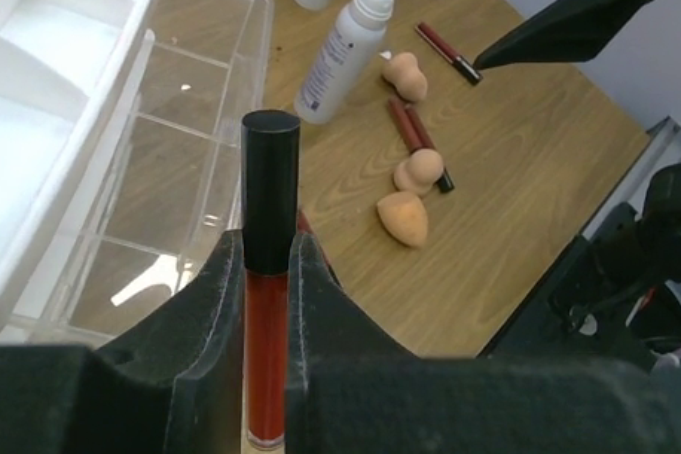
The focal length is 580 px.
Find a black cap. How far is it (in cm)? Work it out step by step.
Location: (271, 131)
Opposite edges: (242, 192), (296, 193)
Span in pixels = sqrt((296 - 242)^2 + (193 - 192)^2) = 54 px
Real span: about 1.3 cm
Depth = focal length * real span / span in pixels = 580 * 1.3 / 54 = 14.0 cm
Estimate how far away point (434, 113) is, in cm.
64.9
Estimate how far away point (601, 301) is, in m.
0.569
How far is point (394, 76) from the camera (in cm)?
62.7
